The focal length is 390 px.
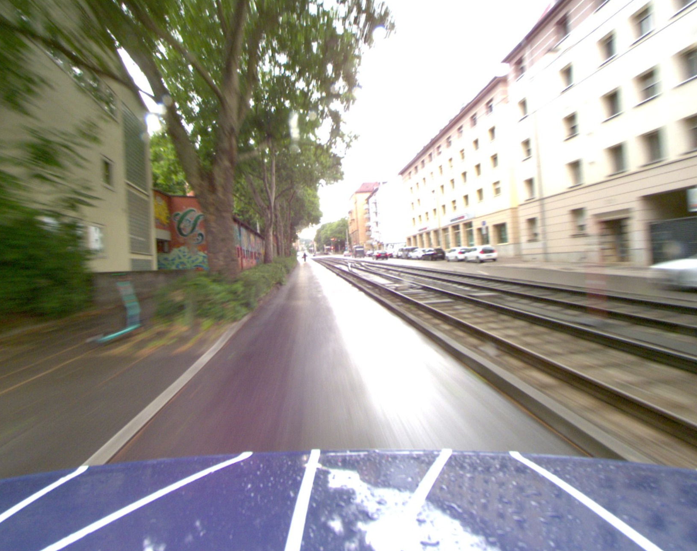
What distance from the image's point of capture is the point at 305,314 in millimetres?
10774

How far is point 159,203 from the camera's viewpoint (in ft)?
72.2

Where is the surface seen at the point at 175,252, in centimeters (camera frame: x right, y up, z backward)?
(-1106, 145, -2402)

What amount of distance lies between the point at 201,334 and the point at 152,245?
588 inches

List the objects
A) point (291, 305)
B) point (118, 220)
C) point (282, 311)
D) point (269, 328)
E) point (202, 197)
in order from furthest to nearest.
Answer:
point (118, 220) > point (291, 305) > point (282, 311) > point (202, 197) > point (269, 328)

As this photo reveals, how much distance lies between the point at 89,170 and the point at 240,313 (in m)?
8.92

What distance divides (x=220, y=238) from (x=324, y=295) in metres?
5.81

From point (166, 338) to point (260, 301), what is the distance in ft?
15.1

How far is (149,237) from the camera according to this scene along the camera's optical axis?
64.5 feet

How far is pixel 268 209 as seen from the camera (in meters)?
26.0

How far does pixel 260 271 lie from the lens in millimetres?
20006

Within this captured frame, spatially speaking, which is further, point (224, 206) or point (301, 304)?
point (301, 304)

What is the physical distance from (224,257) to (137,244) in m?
10.1

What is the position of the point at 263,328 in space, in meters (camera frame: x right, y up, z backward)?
(-1.94, -1.22, -8.82)

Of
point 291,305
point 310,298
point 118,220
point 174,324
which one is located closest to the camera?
point 174,324

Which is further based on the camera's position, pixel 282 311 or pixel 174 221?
pixel 174 221

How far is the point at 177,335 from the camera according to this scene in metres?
7.40

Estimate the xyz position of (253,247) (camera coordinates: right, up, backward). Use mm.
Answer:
(-10997, 3220, -43906)

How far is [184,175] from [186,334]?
15.4 ft

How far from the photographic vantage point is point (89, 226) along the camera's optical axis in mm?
12502

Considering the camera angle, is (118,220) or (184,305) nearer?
(184,305)

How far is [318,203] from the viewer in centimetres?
6584

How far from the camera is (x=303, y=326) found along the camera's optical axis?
29.4 ft
